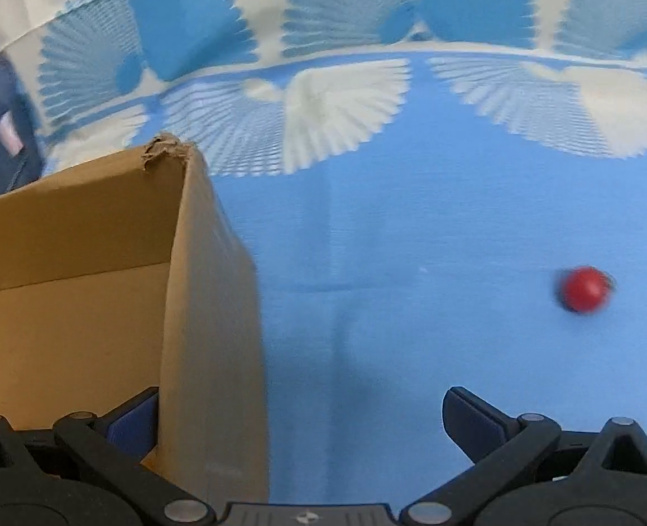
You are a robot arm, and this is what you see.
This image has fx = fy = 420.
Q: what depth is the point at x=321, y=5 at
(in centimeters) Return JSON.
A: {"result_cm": 36}
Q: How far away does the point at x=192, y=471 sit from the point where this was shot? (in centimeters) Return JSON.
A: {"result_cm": 13}
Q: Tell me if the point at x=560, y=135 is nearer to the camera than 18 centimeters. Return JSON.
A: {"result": false}
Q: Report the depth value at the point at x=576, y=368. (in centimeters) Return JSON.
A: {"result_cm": 22}
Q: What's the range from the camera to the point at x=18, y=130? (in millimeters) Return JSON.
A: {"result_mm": 400}
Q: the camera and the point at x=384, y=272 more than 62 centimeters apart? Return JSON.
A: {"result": false}
